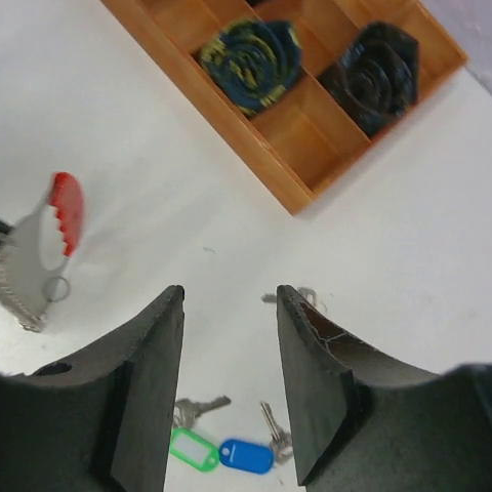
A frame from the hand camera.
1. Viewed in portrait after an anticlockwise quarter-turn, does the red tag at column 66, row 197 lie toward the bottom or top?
bottom
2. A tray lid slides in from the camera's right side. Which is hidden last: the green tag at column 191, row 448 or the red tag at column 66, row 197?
the red tag
